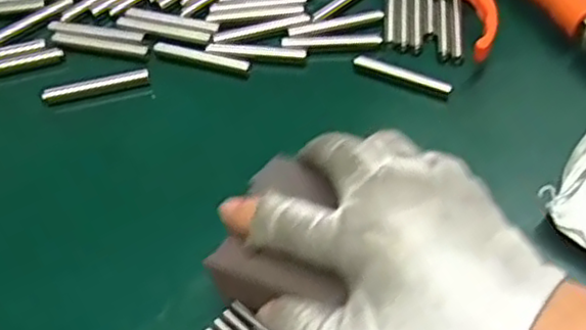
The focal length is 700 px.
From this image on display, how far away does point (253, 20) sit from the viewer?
436mm

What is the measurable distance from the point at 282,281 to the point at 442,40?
0.667 ft

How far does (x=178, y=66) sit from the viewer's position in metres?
0.421

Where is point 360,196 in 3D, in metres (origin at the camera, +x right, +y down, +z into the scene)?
(0.028, 0.013, 0.277)

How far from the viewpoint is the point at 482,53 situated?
385mm

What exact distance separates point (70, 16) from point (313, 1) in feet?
0.485

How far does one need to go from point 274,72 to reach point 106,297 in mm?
159

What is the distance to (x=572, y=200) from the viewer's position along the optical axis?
1.080 feet

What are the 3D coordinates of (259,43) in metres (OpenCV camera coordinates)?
(-0.018, -0.070, 0.424)

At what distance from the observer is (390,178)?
0.916ft

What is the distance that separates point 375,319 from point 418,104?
182 millimetres

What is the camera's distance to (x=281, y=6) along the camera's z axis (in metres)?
0.441

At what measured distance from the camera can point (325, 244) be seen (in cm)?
26.8

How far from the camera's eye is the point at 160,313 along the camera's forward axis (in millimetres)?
332

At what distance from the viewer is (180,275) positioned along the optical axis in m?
0.345

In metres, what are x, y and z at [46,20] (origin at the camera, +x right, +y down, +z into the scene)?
(-0.145, -0.084, 0.447)
